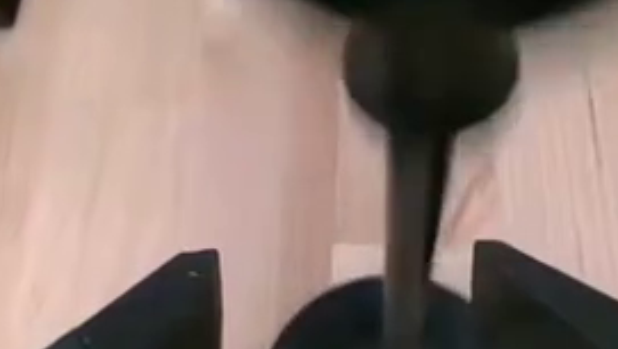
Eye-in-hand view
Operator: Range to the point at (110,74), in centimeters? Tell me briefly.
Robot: The z-distance from the camera to the point at (110,74) is 24.4cm.
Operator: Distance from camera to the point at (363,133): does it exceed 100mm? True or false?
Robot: true
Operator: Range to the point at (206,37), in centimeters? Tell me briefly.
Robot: From the viewpoint of this photo, the point at (206,37) is 24.6cm away.
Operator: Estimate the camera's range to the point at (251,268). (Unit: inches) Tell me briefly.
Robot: The point at (251,268) sits 8.4in from the camera.
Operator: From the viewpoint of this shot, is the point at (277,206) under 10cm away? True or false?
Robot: false
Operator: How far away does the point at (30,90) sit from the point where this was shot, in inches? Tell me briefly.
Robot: The point at (30,90) sits 9.6in from the camera.
